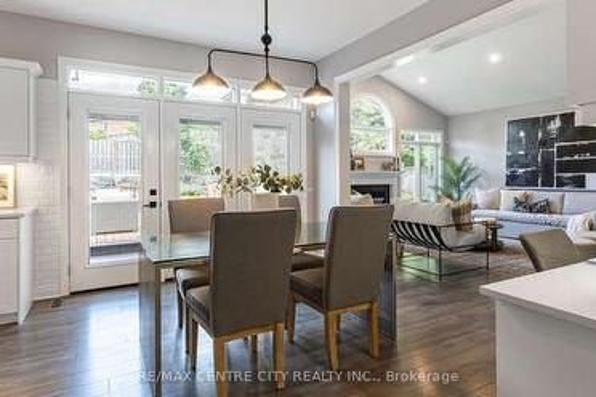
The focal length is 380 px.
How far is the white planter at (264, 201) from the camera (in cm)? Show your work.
Edge pixels: (249, 201), (278, 201)
Real size ≈ 21.8 cm
Apparent size = 278 - 249 = 29 px
Depth = focal length · real size / apparent size = 380 · 21.8 / 29 = 285.7 cm
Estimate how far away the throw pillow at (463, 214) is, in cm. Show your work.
Edge pixels: (461, 200), (461, 231)
Real size ≈ 35.9 cm
Apparent size = 231 - 200 = 31 px
Depth = focal length · real size / apparent size = 380 · 35.9 / 31 = 440.1 cm
